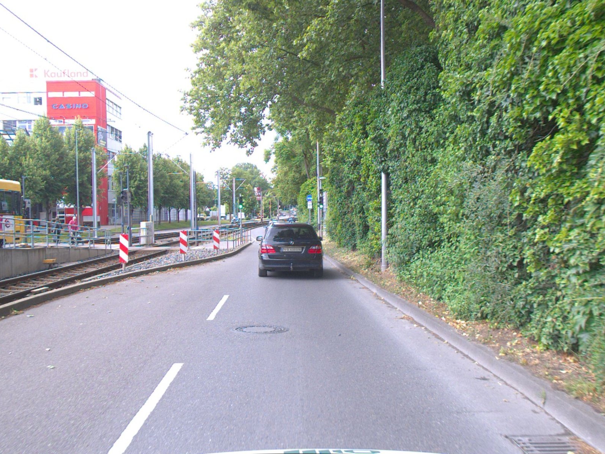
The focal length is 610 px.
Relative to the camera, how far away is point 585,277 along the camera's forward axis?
210 inches

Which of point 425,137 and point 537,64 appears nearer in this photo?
point 537,64

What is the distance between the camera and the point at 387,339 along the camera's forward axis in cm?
810

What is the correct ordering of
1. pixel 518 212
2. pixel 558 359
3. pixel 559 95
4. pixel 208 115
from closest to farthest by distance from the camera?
pixel 559 95 < pixel 558 359 < pixel 518 212 < pixel 208 115

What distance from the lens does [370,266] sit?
1746 centimetres

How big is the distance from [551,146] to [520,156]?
3.07 ft

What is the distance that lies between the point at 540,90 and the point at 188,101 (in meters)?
23.7

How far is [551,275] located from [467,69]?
2.64 meters

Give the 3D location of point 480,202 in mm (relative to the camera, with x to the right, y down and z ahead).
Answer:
(2189, -290, 7504)

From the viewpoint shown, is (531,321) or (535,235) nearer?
(535,235)

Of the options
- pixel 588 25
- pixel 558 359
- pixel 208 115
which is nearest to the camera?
pixel 588 25

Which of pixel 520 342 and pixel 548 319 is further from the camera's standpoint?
pixel 520 342

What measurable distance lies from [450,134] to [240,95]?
2113cm

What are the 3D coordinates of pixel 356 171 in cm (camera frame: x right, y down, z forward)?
(161, -158, 1811)

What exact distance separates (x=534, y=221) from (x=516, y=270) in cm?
82

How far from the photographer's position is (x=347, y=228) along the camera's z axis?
2603 centimetres

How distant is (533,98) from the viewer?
5.63 meters

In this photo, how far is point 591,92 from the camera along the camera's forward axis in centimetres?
486

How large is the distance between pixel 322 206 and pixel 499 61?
38239 millimetres

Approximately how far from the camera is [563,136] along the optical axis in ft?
16.9

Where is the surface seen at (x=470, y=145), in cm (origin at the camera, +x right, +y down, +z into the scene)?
(214, -99, 778)

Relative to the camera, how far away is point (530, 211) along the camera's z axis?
6.26 metres

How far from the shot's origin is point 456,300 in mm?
8506
